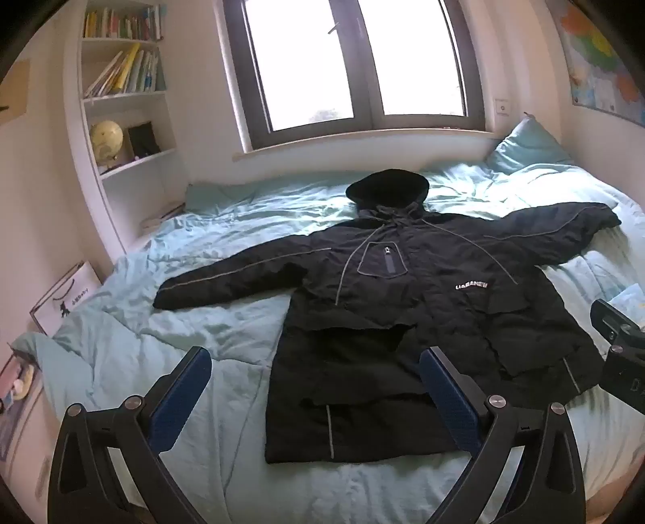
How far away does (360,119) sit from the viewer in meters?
0.975

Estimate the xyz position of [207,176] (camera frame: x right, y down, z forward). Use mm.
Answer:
(-557, -498, 1108)

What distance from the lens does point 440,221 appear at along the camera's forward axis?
2.071ft

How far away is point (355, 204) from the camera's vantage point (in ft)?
2.635

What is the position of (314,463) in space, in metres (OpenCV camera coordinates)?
(-0.003, 0.206, 0.217)

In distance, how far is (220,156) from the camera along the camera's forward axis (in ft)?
3.426

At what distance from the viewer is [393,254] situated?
0.534 metres

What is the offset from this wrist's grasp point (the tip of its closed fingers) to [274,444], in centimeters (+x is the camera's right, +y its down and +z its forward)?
(-4.9, 15.9, 10.5)

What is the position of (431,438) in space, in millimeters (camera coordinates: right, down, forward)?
(125, 179, 210)

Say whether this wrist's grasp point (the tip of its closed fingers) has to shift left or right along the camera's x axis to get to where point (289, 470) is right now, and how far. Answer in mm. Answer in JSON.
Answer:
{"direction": "left", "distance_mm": 30}

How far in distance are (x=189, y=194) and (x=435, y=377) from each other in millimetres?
1299

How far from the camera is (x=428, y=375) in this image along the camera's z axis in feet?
0.323

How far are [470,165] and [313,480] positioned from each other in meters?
1.136

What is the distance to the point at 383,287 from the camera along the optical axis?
0.431 meters

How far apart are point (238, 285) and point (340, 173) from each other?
746 mm

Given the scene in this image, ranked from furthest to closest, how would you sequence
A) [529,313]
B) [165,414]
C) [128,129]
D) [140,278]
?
[128,129] → [140,278] → [529,313] → [165,414]

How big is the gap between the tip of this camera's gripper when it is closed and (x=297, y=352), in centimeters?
23.1

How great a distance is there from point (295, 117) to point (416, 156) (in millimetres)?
594

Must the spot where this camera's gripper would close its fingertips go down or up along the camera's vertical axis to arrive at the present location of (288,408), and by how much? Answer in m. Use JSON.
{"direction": "down", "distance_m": 0.128}

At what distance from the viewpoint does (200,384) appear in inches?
3.80

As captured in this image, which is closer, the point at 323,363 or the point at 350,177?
the point at 323,363

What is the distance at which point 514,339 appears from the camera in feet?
0.919

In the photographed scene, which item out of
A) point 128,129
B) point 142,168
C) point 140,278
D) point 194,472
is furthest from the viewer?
point 142,168

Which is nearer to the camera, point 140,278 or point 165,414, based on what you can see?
point 165,414

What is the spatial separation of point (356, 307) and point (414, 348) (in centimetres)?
12.1

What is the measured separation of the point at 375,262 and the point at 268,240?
32.1 cm

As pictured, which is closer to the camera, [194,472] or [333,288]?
[194,472]
